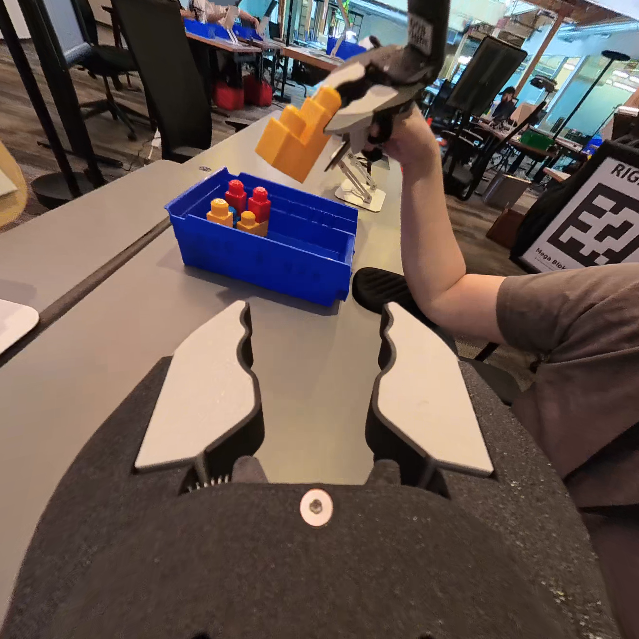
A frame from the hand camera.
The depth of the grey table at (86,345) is 0.320 m.
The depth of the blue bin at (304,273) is 0.423 m.
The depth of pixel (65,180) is 1.637 m.
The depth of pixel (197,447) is 0.063 m.
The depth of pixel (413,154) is 0.380 m.
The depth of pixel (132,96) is 3.214 m.
